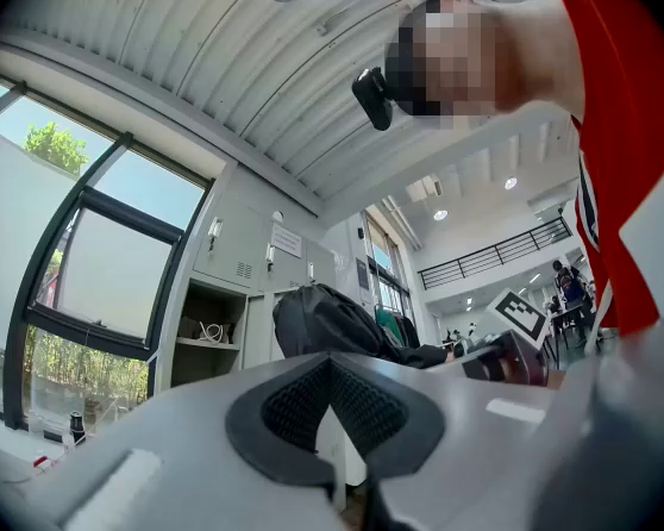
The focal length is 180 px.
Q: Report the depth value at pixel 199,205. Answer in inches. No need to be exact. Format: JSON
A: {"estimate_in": 50}
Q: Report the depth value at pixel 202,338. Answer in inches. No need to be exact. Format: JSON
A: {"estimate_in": 23}
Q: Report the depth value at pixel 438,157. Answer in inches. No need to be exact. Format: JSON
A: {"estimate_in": 57}
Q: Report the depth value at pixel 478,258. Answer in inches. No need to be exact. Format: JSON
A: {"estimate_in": 190}
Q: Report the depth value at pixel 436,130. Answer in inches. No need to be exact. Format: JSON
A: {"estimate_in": 57}
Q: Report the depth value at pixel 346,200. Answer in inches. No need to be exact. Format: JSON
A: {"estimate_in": 79}
